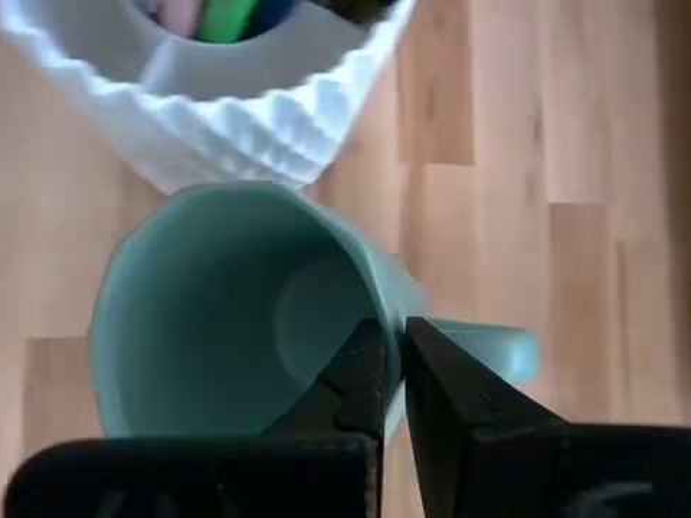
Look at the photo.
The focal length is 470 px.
A string stretched from the surface at (127, 265) to the surface at (501, 217) would measure 204 millimetres.
Between the surface at (261, 373) and the surface at (611, 364), the distance is 211 millimetres.
The camera is separated from the surface at (501, 217) by 260 millimetres.
The distance between the camera and the surface at (389, 369) comes out to 91 millimetres.
